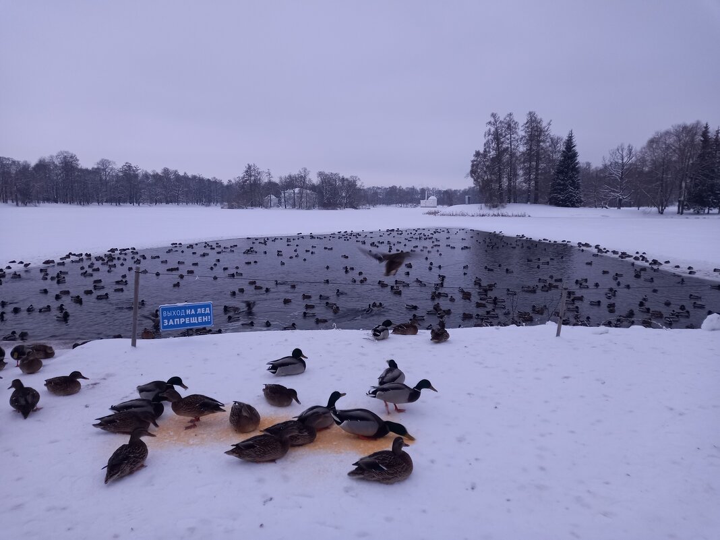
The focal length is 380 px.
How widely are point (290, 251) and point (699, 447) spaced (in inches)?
910

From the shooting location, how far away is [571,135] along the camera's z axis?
191 feet

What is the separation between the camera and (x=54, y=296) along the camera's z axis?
44.0ft

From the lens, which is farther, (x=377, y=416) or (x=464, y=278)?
(x=464, y=278)

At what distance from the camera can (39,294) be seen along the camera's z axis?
1352 cm

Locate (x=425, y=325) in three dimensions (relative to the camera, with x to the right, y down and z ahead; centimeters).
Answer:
(195, 166, 1126)

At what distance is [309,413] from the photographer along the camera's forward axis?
4410 millimetres

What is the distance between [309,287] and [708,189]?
5449 cm

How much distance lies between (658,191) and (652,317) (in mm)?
51716

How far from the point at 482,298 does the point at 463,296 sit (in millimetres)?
727

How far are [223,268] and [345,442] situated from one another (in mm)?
15296

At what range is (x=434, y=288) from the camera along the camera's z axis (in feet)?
51.8

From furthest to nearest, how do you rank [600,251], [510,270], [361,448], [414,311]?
1. [600,251]
2. [510,270]
3. [414,311]
4. [361,448]

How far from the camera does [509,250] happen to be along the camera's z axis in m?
27.8

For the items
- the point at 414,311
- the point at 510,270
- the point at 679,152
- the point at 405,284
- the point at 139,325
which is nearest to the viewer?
the point at 139,325

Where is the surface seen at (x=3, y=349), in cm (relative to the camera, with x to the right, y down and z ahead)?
(-599, 134, 630)

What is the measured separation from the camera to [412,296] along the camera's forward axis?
49.0 ft

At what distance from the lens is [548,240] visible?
32656mm

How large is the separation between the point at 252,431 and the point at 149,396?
163 cm

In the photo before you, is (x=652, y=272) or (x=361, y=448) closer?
(x=361, y=448)

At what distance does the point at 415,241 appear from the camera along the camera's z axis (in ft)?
104

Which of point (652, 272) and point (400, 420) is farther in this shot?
point (652, 272)

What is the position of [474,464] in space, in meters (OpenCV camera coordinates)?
(1.22, 2.07, 3.99)
